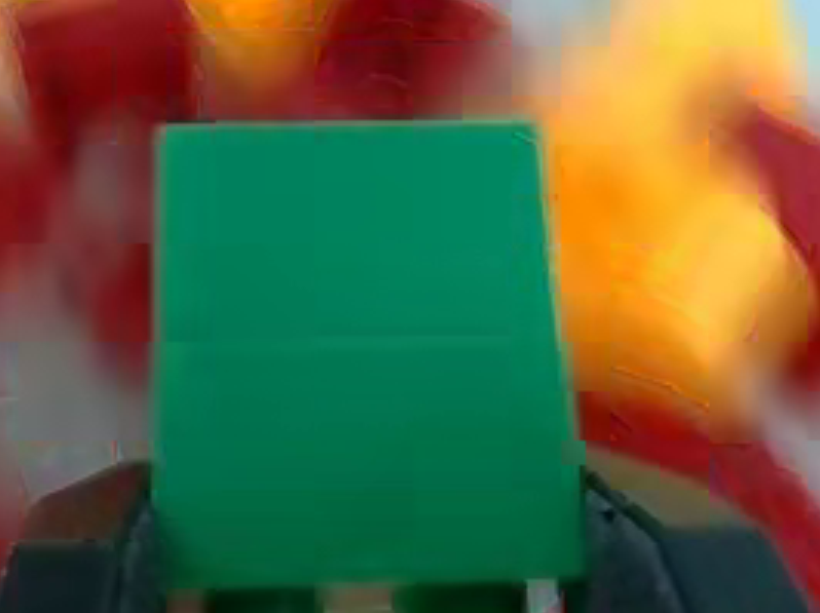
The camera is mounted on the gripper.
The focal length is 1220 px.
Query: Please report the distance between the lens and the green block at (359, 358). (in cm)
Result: Looks like 9.1cm.
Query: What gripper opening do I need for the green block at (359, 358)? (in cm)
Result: Around 3.1cm, I'd say.
